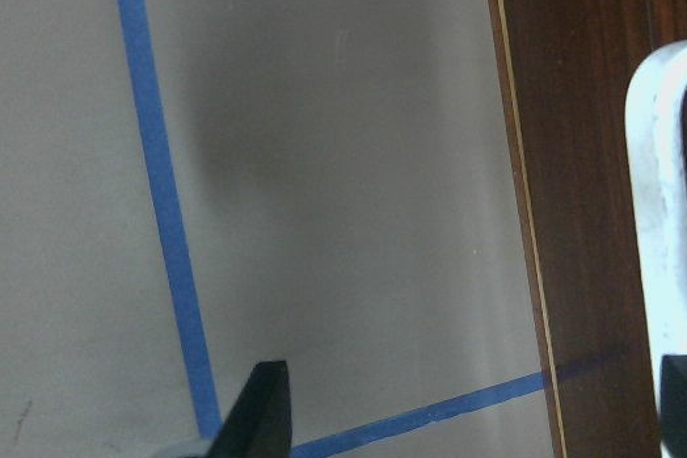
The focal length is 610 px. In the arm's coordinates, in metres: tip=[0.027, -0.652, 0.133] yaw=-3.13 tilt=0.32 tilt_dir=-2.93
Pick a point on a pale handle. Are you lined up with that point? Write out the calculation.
Pale handle: pixel (661, 230)
Where the gripper would land: (364, 262)
Offset right in the picture ≈ 0.042 m
Offset up in the picture ≈ 0.039 m
Picture right, in the arm's axes = (cos(yaw), sin(yaw)) = (cos(-3.13), sin(-3.13)) = (-1.000, -0.012)
Picture up, in the arm's axes = (-sin(yaw), cos(yaw)) = (0.012, -1.000)
Move = offset right · picture right + offset up · picture up = 0.042 · (-1.000, -0.012) + 0.039 · (0.012, -1.000) = (-0.042, -0.040) m
Goal = tip + move = (0.027, -0.652) + (-0.042, -0.040) = (-0.015, -0.692) m
Length of the move = √((-0.042)² + (-0.040)²) = 0.058 m
Lined up (within 0.02 m)? 0.058 ≥ 0.02, so no
